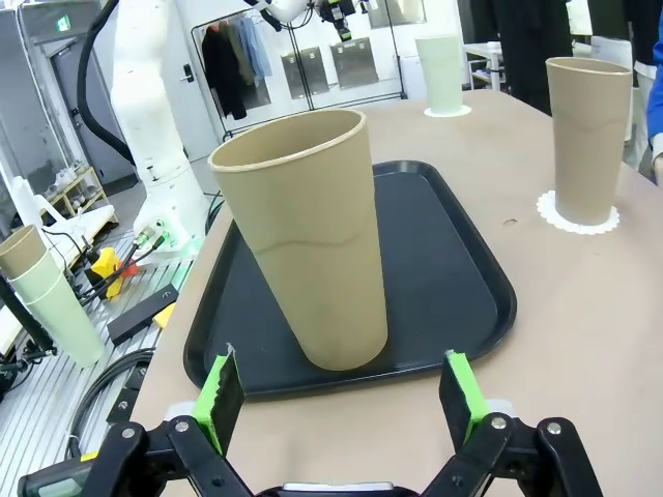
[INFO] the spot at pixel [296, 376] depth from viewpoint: 10.1 inches
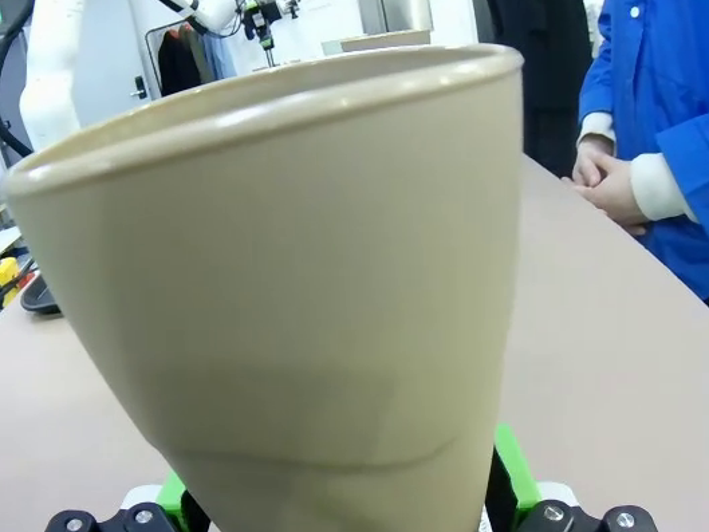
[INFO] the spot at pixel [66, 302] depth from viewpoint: 2.4 inches
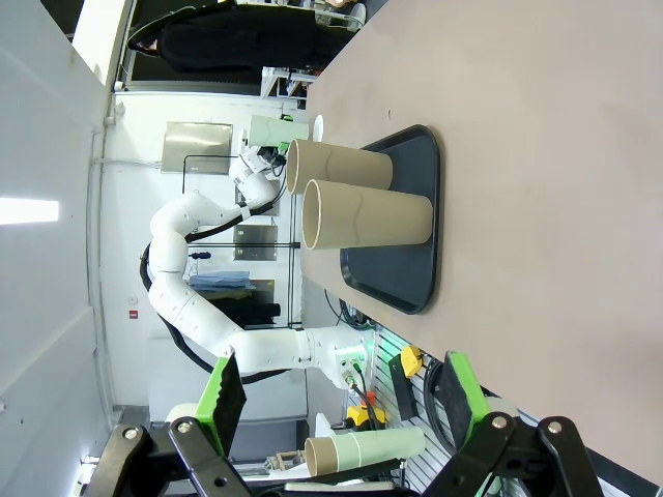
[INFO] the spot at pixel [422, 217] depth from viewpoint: 18.6 inches
